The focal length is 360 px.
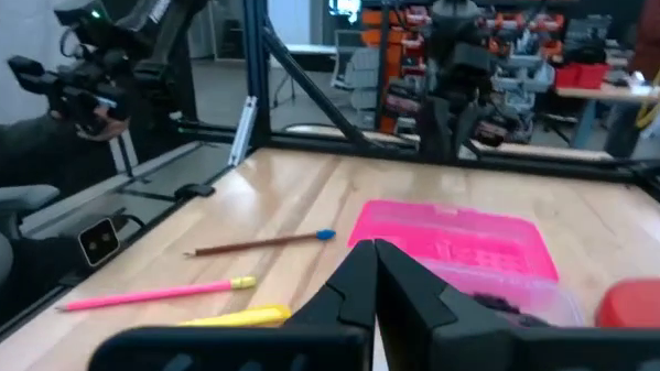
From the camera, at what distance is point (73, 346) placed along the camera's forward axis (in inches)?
12.15

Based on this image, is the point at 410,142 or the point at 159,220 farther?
the point at 410,142

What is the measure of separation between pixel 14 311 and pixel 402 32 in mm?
2207

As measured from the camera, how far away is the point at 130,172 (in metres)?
2.499

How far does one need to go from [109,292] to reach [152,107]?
536 mm

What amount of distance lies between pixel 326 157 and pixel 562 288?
1.569 feet

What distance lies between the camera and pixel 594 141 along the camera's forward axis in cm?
214.1

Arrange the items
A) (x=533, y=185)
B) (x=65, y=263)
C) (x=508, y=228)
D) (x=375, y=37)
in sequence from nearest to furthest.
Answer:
(x=65, y=263) → (x=508, y=228) → (x=533, y=185) → (x=375, y=37)

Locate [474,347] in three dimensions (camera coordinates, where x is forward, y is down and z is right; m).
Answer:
(0.043, 0.020, 0.018)

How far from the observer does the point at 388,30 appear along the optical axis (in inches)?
85.83

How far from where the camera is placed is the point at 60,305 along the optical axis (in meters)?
0.352

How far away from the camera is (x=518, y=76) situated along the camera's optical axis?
6.189 ft

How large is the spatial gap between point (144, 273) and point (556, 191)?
0.622 metres

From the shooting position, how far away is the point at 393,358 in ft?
0.261

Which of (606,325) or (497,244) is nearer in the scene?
(606,325)

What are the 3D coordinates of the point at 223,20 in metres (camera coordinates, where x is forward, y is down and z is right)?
(4.703, -2.160, -1.396)

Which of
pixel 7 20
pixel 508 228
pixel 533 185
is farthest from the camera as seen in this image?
pixel 7 20

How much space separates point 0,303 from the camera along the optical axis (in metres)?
0.360

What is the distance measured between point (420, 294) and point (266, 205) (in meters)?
0.485

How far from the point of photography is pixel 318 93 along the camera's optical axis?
2.365 feet

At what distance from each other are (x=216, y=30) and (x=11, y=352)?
201.54 inches

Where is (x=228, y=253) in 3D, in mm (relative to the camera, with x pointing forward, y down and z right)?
(431, 83, -122)

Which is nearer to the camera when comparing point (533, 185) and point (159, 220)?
point (159, 220)
